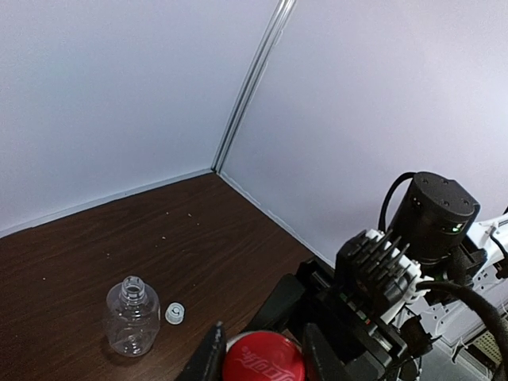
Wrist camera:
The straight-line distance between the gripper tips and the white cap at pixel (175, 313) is 38.7 centimeters.
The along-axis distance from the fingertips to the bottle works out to 12.4 centimeters.
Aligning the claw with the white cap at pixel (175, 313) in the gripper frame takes 15.2 centimeters left and 26.7 centimeters down.
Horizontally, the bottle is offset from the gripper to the left.
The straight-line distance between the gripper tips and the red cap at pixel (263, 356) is 1.6 centimeters.
